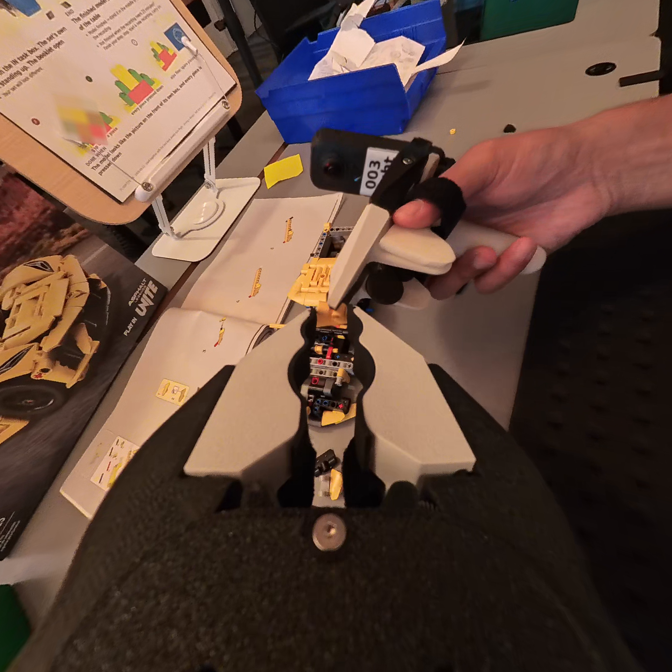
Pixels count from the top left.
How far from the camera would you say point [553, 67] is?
453mm
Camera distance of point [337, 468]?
262mm
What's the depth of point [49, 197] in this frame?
464mm
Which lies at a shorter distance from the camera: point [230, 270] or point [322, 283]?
Point [322, 283]
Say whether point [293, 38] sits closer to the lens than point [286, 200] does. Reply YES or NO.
NO
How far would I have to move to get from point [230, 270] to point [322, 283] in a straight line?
227mm
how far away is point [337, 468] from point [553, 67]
683mm
